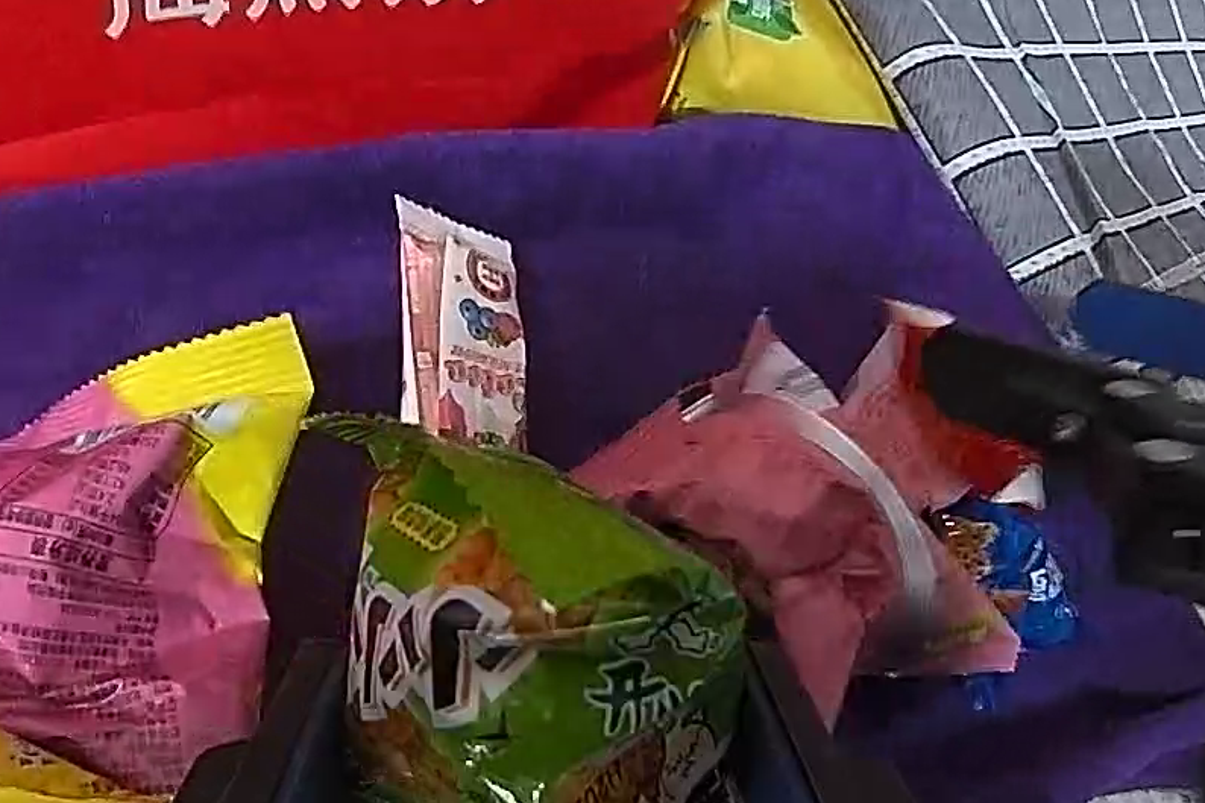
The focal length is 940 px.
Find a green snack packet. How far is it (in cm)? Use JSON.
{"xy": [544, 671], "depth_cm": 9.0}
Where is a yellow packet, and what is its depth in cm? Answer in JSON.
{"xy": [764, 41], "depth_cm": 28.3}
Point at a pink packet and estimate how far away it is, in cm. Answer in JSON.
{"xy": [81, 568], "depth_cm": 13.6}
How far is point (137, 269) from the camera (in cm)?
22.3
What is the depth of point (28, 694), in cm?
12.9
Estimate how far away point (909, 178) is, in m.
0.277
